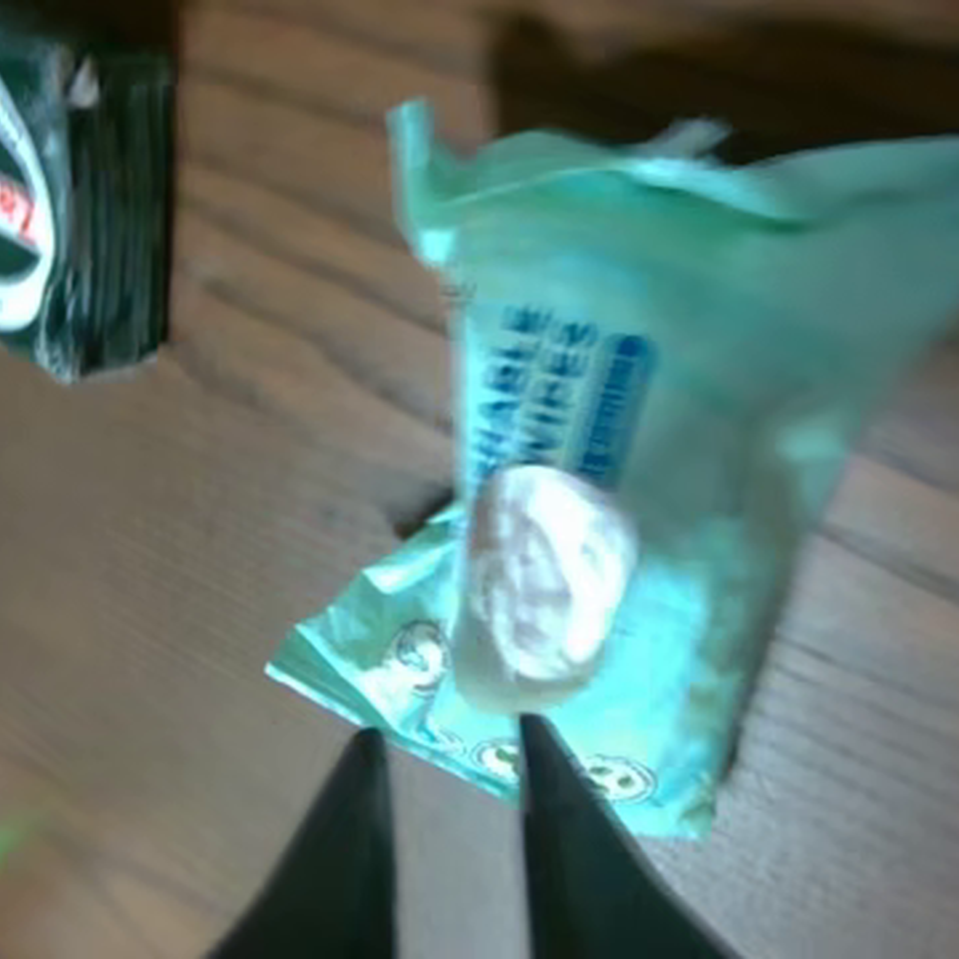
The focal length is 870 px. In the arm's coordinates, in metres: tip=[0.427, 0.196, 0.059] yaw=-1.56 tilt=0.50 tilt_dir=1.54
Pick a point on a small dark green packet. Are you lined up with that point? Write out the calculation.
Small dark green packet: pixel (11, 110)
Spot straight below the gripper: (618, 541)
Error right in the picture ≈ -0.103 m
Error up in the picture ≈ 0.068 m
Picture right, in the arm's axes = (cos(yaw), sin(yaw)) = (cos(-1.56), sin(-1.56)) = (0.011, -1.000)
Picture up, in the arm's axes = (-sin(yaw), cos(yaw)) = (1.000, 0.011)
Move = error right × picture right + error up × picture up = -0.103 × (0.011, -1.000) + 0.068 × (1.000, 0.011) = (0.067, 0.104) m
Goal = tip + move = (0.427, 0.196) + (0.067, 0.104) = (0.494, 0.300) m
Distance to move = √(0.067² + 0.104²) = 0.124 m
Lined up (within 0.02 m)? 0.124 ≥ 0.02, so no
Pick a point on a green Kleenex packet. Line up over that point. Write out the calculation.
Green Kleenex packet: pixel (704, 302)
Spot straight below the gripper: (618, 541)
Error right in the picture ≈ 0.015 m
Error up in the picture ≈ 0.048 m
Picture right, in the arm's axes = (cos(yaw), sin(yaw)) = (cos(-1.56), sin(-1.56)) = (0.011, -1.000)
Picture up, in the arm's axes = (-sin(yaw), cos(yaw)) = (1.000, 0.011)
Move = error right × picture right + error up × picture up = 0.015 × (0.011, -1.000) + 0.048 × (1.000, 0.011) = (0.048, -0.014) m
Goal = tip + move = (0.427, 0.196) + (0.048, -0.014) = (0.475, 0.182) m
Distance to move = √(0.048² + (-0.014)²) = 0.050 m
Lined up before the move (within 0.02 m)? 0.050 ≥ 0.02, so no
